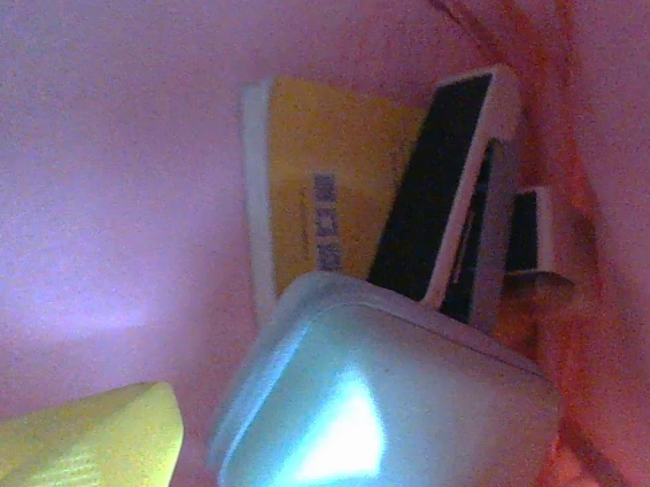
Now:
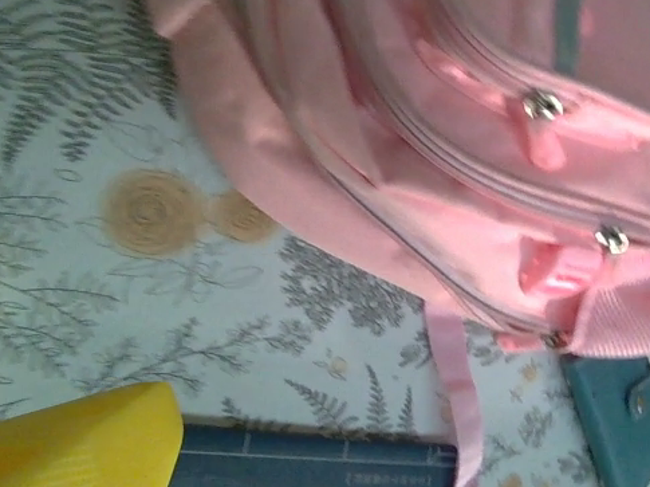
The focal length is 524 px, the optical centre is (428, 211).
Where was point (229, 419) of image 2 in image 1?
out of view
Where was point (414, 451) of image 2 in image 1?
out of view
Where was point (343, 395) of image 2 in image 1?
out of view
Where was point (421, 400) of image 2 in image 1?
out of view
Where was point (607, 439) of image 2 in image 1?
out of view
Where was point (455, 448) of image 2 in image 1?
out of view
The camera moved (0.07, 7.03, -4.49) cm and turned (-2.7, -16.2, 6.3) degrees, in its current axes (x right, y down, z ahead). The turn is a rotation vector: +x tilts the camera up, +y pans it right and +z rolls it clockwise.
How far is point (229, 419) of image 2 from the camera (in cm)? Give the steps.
In image 1: out of view, so can't triangulate
Depth ≈ 24.0 cm
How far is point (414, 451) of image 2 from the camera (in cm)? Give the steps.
In image 1: out of view, so can't triangulate
Depth ≈ 27.7 cm
